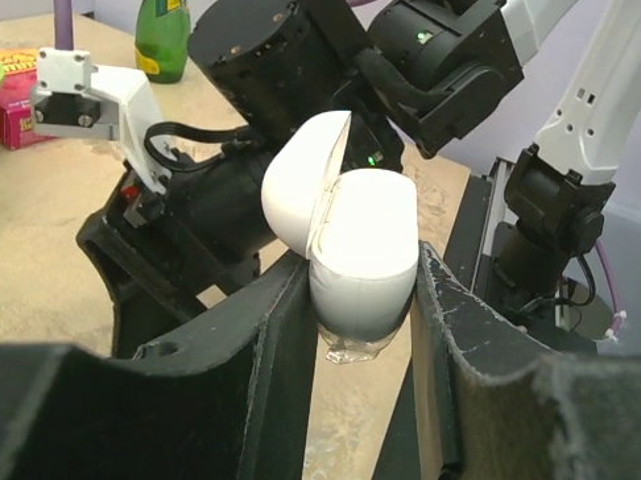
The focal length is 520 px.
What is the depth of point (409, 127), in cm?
26.2
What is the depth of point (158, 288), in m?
0.245
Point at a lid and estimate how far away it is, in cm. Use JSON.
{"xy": [301, 174], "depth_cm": 10.8}
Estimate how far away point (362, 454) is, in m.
0.335
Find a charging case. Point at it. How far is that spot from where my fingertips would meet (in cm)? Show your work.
Where the fingertips would meet: pixel (365, 254), depth: about 14.8 cm
Charging case: pixel (351, 223), depth: about 11.9 cm
Ahead = object depth - fingertip depth = 11.9 - 14.8 = -2.9 cm
Right of the fingertips: about -0.2 cm
Down from the fingertips: about -1.2 cm
Straight-line distance = sqrt(ahead^2 + right^2 + down^2) = sqrt((-2.9)^2 + (-0.2)^2 + (-1.2)^2) = 3.1 cm
